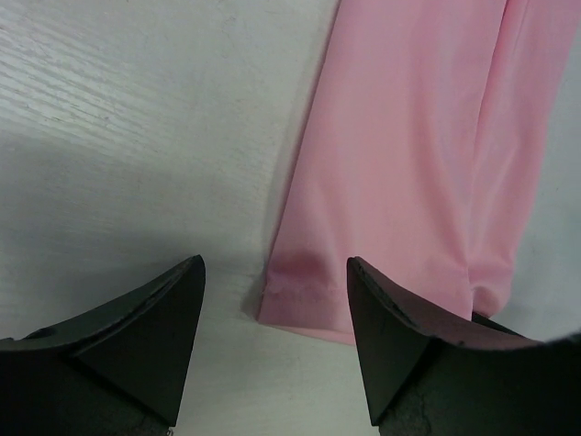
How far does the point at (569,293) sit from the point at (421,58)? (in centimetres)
38.4

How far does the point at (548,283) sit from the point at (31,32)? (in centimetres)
46.5

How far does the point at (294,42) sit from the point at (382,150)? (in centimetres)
7.3

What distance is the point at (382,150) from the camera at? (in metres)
0.197

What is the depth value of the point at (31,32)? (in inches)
4.2

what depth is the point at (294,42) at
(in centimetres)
16.0

